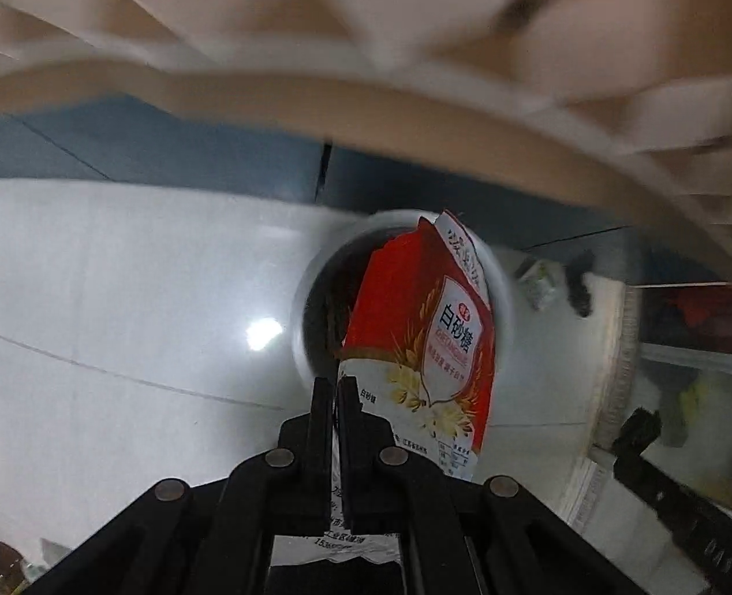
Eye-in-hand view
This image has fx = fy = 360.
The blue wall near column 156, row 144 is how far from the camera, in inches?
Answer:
Around 12.5 inches.
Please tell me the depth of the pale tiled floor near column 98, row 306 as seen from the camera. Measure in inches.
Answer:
Around 22.4 inches.
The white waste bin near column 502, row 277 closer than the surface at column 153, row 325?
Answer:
Yes.
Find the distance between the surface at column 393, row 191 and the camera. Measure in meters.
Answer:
Around 0.425 meters.
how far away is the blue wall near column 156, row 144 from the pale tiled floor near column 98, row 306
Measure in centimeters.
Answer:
Around 44.4 centimeters.
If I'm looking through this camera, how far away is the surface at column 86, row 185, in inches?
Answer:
Around 21.5 inches.
